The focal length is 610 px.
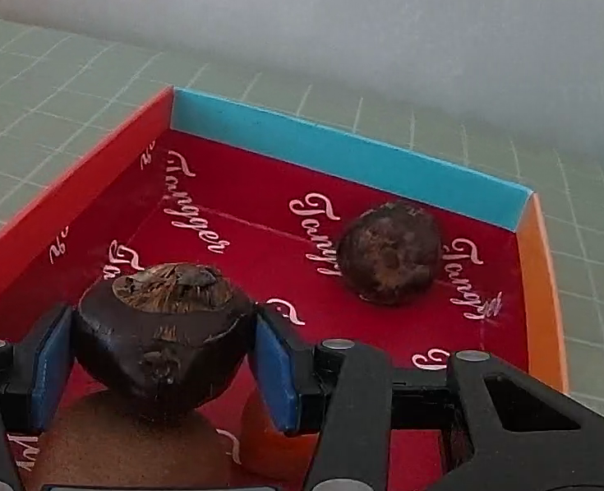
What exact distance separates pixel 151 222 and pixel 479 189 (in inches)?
5.58

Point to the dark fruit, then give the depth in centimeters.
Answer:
(163, 334), 12.3 centimeters

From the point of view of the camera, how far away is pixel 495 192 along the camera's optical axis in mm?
245

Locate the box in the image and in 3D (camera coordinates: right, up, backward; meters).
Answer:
[353,159], at (0.022, 0.035, -0.255)

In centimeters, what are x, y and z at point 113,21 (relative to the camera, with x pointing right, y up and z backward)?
(-15.1, 18.4, -46.3)

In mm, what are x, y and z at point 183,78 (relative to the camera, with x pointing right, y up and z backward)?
(-77, 110, -390)

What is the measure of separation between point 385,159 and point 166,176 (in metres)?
0.100

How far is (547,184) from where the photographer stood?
371 millimetres

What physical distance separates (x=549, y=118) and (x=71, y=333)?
1.353ft

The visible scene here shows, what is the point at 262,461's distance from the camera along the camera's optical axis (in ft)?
0.570

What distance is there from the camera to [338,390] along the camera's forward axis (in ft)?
0.301

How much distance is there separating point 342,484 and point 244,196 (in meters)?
0.213

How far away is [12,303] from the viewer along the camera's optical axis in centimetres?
17.2

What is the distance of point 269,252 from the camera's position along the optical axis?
0.877 feet

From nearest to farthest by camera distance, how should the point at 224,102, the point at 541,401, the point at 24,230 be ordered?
the point at 541,401
the point at 24,230
the point at 224,102

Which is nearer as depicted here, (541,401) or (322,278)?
(541,401)

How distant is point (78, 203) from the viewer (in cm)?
19.8

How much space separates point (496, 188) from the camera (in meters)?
0.244

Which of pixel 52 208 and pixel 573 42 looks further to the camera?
pixel 573 42
